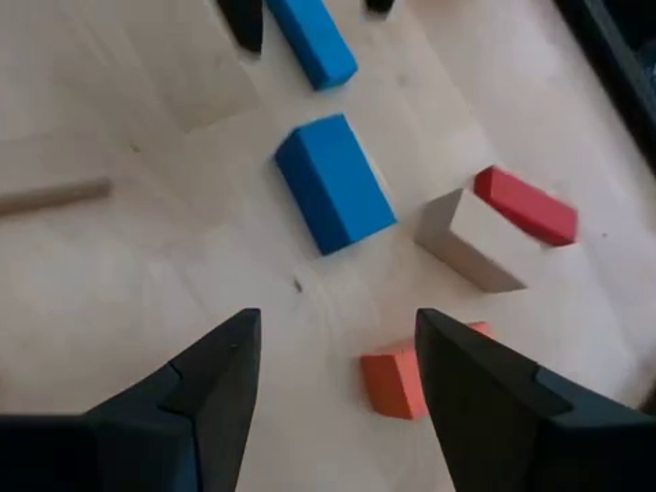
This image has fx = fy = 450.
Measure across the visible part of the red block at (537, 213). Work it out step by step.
Physical size ≈ 7.8 cm
Edges: (474, 180), (576, 234)
Size in the image = sqrt((576 - 474)^2 + (234 - 180)^2) = 115 px
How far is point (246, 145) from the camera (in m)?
0.228
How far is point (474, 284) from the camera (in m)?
0.265
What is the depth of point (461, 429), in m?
0.081
